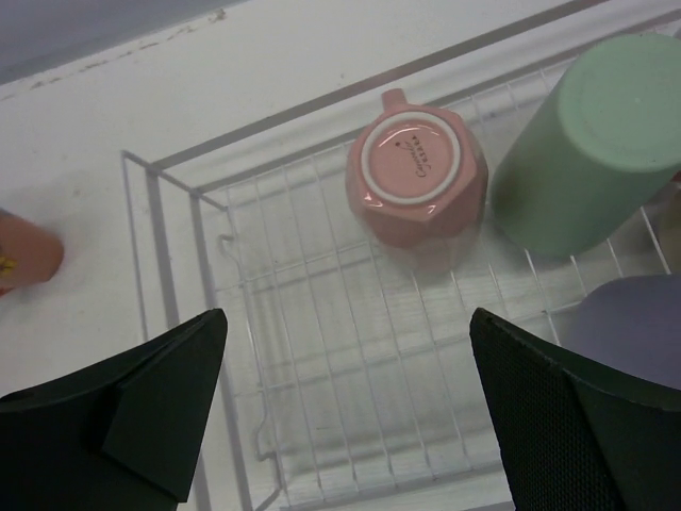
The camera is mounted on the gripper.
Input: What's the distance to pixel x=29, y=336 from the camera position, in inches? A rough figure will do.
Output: 17 inches
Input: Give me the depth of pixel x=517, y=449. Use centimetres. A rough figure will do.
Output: 11 centimetres
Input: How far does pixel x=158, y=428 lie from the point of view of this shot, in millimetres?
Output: 99 millimetres
